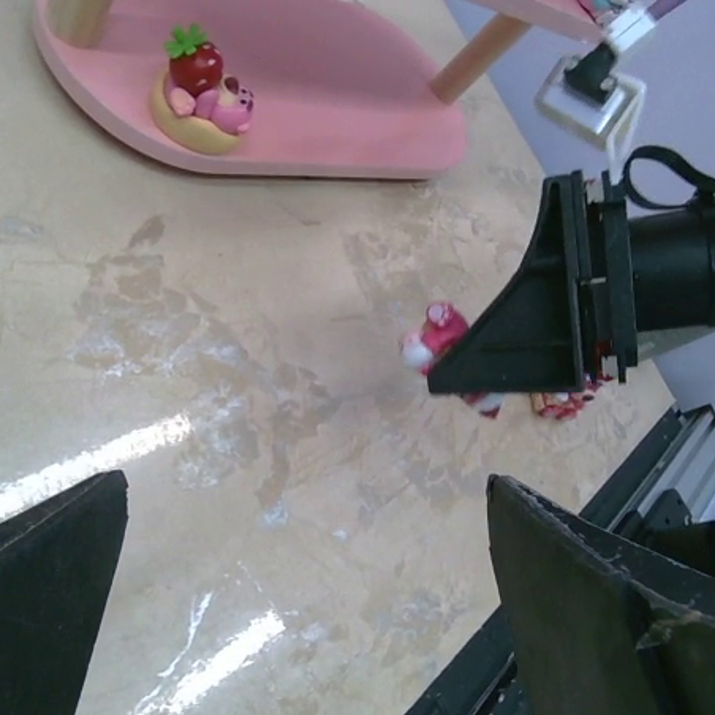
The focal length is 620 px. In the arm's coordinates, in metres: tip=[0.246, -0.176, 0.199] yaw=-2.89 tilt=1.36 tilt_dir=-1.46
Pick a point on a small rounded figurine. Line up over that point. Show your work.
Small rounded figurine: pixel (203, 106)
Going straight down, the gripper lands at: (96, 591)
Error right in the image ≈ 0.001 m
Error up in the image ≈ 0.267 m
Image right, in the arm's axes = (cos(yaw), sin(yaw)) = (cos(-2.89), sin(-2.89)) = (-0.969, -0.249)
Image up, in the arm's axes = (-sin(yaw), cos(yaw)) = (0.249, -0.969)
Move = error right * image right + error up * image up = 0.001 * (-0.969, -0.249) + 0.267 * (0.249, -0.969) = (0.066, -0.259) m
Target = tip + move = (0.246, -0.176) + (0.066, -0.259) = (0.312, -0.435) m
Distance to move = sqrt(0.066^2 + (-0.259)^2) = 0.267 m
Lined up to begin with (within 0.02 m)? 0.267 >= 0.02, so no
